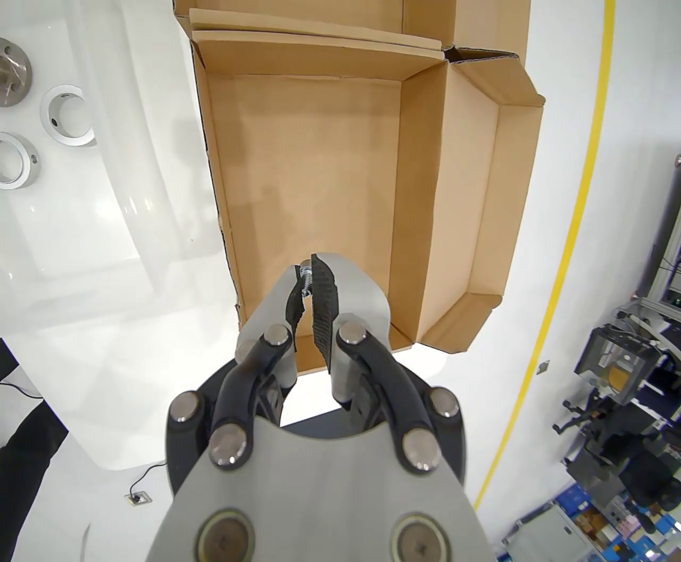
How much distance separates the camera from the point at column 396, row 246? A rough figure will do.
Around 34 centimeters.
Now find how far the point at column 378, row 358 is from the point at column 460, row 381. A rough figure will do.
Around 208 centimeters.
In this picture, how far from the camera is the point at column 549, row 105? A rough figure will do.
Around 117 centimeters.
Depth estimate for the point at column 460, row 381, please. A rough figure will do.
Around 178 centimeters.
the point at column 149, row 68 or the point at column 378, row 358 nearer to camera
The point at column 378, row 358.
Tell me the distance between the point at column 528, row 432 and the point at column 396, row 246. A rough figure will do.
Around 334 centimeters.
